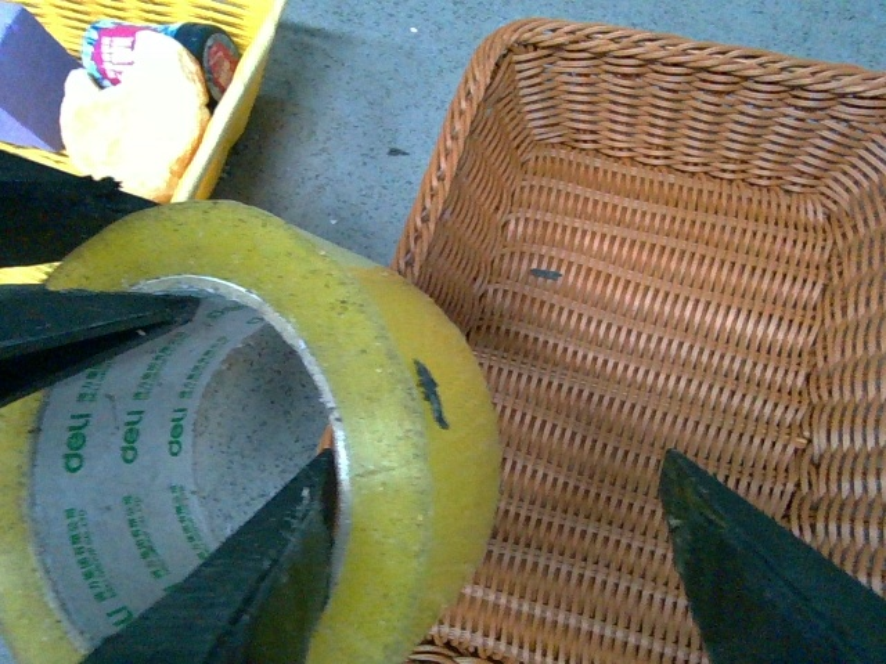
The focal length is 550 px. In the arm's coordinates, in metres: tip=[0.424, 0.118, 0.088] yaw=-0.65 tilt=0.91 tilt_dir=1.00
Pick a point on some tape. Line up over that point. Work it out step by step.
Tape: at (302, 324)
Going straight down, the gripper lands at: (487, 468)
Gap right in the picture: about -0.033 m
Gap up in the picture: about 0.022 m
Picture right, in the arm's axes = (cos(yaw), sin(yaw)) = (cos(-0.65), sin(-0.65)) = (0.796, -0.605)
Picture up, in the arm's axes = (-sin(yaw), cos(yaw)) = (0.605, 0.796)
Move = gap right * picture right + gap up * picture up = -0.033 * (0.796, -0.605) + 0.022 * (0.605, 0.796) = (-0.013, 0.037) m
New position = tip + move = (0.424, 0.118) + (-0.013, 0.037) = (0.411, 0.155) m
Length of the move = sqrt((-0.013)^2 + 0.037^2) = 0.039 m
Already lined up (within 0.02 m)? 0.039 >= 0.02, so no
